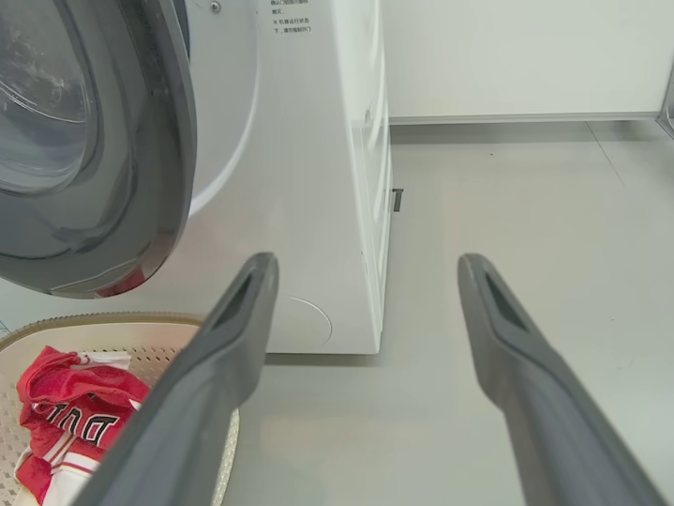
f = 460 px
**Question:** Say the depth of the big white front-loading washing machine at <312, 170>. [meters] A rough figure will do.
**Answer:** Around 0.41 meters.

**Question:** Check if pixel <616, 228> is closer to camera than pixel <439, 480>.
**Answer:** No.

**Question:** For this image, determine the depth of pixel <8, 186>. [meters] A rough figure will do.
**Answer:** Around 0.44 meters.

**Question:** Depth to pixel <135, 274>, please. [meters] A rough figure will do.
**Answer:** Around 0.39 meters.

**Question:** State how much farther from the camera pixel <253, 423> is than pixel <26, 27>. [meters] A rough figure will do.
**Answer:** Around 0.15 meters.

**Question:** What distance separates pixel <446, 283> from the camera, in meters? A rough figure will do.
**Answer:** Around 0.71 meters.

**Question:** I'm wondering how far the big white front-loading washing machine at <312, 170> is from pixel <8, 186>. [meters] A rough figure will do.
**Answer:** Around 0.29 meters.

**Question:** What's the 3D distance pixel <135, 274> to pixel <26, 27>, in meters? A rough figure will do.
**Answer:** Around 0.26 meters.

